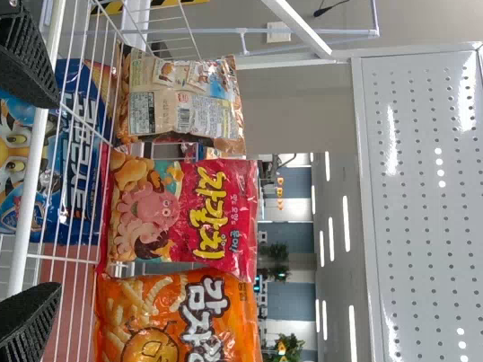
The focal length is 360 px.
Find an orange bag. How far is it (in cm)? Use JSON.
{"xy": [176, 328], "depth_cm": 44.3}
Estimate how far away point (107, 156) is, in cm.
51.4
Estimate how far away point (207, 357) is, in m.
0.448
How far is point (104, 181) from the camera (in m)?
0.512
